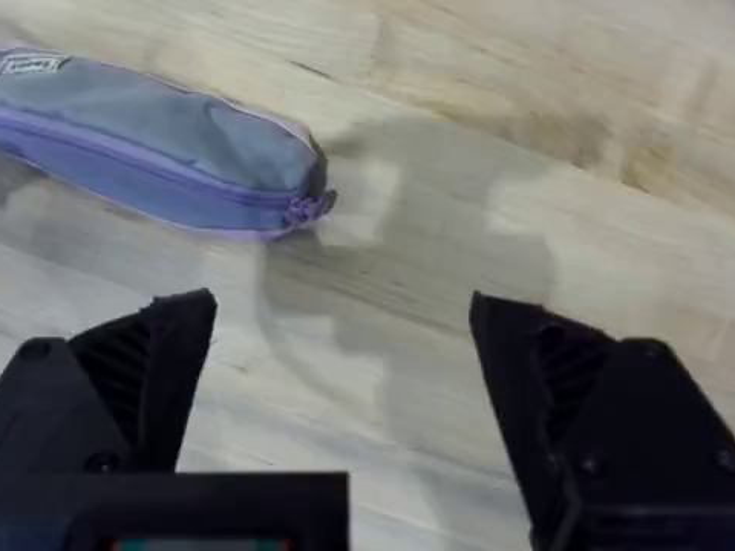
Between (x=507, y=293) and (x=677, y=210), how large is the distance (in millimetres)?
124

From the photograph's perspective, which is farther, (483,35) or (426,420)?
(426,420)

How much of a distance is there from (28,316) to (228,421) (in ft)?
0.530

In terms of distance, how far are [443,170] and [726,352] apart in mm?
235

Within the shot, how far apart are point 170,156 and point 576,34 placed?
265 millimetres

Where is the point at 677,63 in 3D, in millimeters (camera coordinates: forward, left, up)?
(367, -198, 136)

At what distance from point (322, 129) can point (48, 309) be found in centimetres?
23.2

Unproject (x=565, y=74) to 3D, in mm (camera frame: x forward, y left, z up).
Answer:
(366, -128, 130)

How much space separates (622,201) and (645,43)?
101 millimetres

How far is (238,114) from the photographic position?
0.330m

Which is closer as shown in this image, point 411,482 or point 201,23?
point 201,23

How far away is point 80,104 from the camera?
0.914 ft

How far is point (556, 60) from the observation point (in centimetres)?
36.5

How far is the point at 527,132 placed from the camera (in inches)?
14.67

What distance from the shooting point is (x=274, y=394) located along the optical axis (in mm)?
402

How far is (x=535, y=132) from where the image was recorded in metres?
0.373

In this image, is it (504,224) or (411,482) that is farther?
(411,482)

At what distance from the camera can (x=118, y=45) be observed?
0.358 metres

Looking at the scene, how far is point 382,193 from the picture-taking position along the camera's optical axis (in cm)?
37.8

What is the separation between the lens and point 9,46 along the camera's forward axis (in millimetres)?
356

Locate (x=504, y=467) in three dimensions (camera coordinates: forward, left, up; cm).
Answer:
(41.5, -9.9, -14.0)
